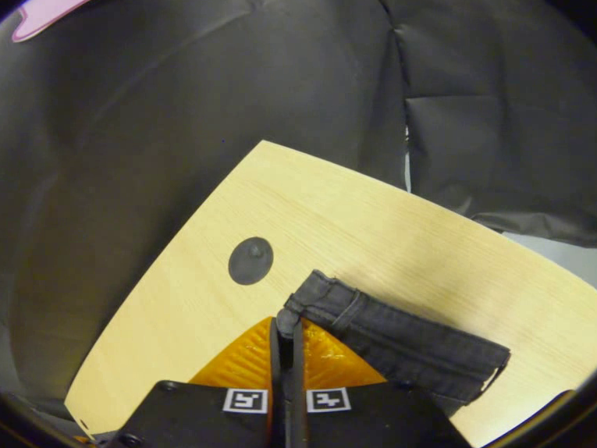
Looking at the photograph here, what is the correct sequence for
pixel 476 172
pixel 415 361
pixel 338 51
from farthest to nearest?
pixel 476 172 → pixel 338 51 → pixel 415 361

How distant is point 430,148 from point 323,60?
44.6cm

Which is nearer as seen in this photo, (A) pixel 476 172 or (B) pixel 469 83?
(B) pixel 469 83

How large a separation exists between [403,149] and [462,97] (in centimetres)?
25.4

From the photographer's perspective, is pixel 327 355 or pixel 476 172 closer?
pixel 327 355

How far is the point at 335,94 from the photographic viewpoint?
366 mm

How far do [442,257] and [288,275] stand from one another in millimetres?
129

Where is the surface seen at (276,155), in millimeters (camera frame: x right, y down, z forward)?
(-28, -103, 319)

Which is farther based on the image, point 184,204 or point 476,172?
point 476,172

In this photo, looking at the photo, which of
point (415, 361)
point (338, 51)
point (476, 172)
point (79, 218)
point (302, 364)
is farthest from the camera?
point (476, 172)

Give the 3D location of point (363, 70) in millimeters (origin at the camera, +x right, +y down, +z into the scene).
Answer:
(120, -307, 355)

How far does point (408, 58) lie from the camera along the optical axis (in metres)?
0.397

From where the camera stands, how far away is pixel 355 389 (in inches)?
2.58

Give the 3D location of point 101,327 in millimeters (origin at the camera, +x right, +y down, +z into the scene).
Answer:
(-352, 219, 311)

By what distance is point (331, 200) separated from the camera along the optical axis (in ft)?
0.781

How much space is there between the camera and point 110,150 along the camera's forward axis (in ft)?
0.732

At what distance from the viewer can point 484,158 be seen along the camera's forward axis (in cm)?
56.3

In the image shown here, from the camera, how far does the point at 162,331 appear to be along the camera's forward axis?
244 millimetres

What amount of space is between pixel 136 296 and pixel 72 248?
12.7cm

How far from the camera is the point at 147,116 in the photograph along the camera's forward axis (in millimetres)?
238

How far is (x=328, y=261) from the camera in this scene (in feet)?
0.671

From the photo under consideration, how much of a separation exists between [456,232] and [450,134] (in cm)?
55.9

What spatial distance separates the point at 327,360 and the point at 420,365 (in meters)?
0.073
